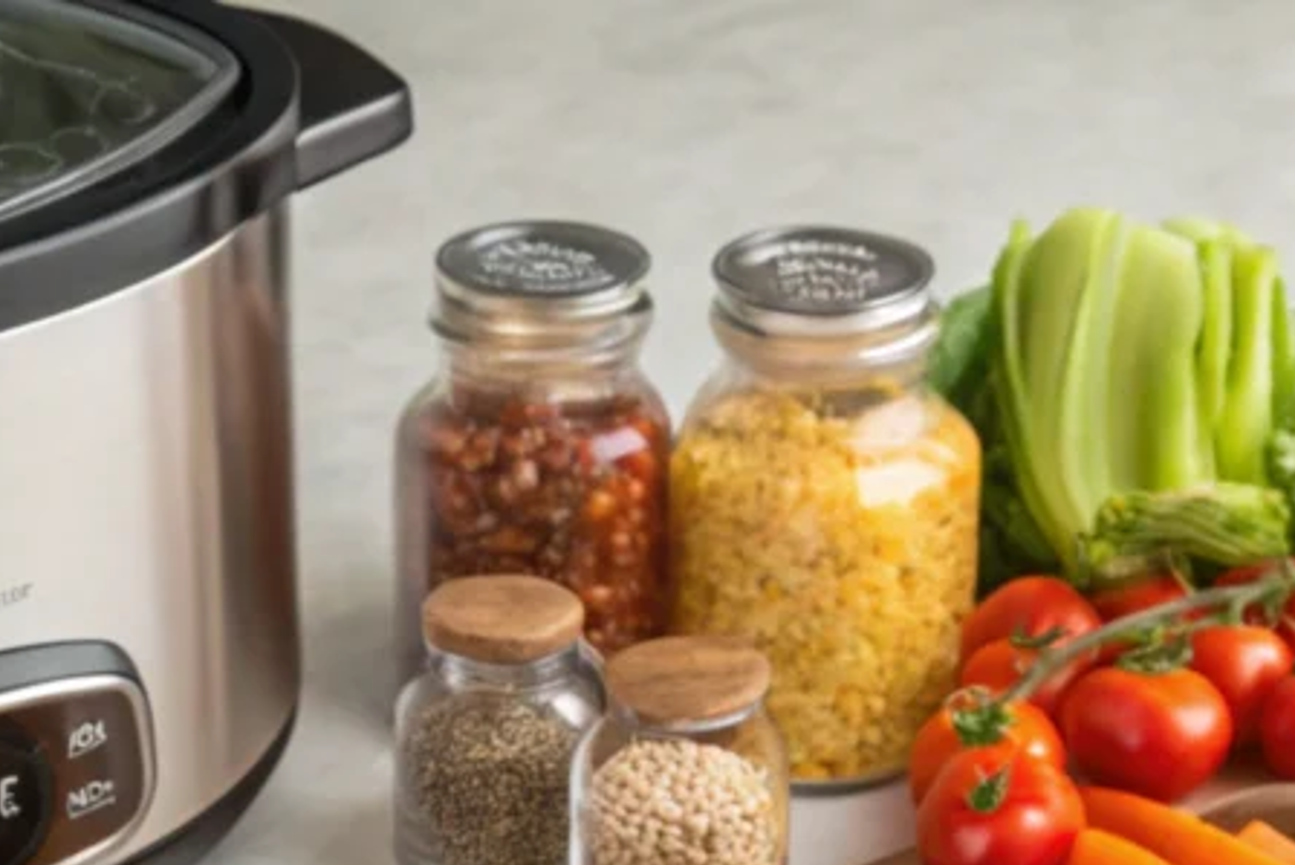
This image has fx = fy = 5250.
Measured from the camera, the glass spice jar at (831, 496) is 1.42 metres away.
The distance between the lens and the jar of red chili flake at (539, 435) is 1.43 metres.
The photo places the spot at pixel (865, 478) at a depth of 1.43 metres.
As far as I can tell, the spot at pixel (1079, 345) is 1.55 metres from the camera.
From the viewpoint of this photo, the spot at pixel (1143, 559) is 1.51 metres away.
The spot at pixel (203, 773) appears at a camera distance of 1.36 metres.
